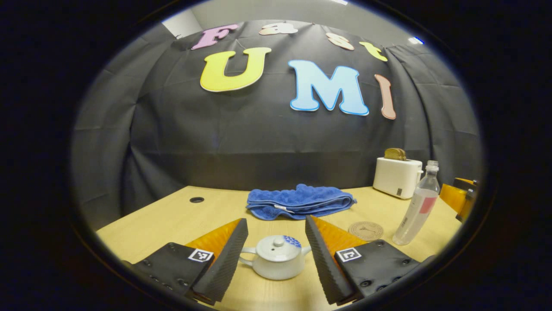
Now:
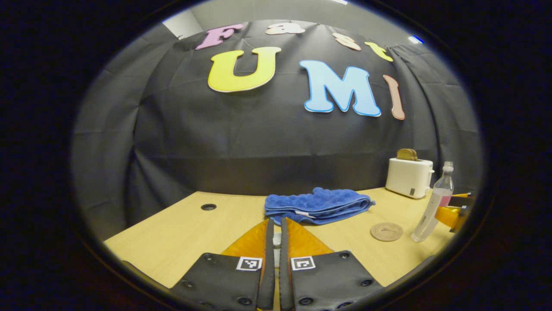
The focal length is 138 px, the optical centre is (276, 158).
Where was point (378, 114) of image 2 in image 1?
[366, 113]
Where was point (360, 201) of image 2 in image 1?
[341, 199]
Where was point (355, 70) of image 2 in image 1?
[345, 69]
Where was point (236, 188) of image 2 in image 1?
[224, 184]
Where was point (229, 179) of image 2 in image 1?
[217, 174]
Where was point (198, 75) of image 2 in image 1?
[191, 75]
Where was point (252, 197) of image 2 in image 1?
[239, 192]
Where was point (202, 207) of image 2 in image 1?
[190, 200]
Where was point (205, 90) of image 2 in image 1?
[197, 90]
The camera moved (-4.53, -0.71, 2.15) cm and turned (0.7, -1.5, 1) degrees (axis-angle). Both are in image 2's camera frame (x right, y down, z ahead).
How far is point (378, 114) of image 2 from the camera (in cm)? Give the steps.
Same point in image 1: (366, 113)
Lens distortion: too large to triangulate
Estimated depth ≈ 49.1 cm
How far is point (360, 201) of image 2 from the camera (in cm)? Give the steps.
Same point in image 1: (341, 199)
Lens distortion: too large to triangulate
Estimated depth ≈ 35.4 cm
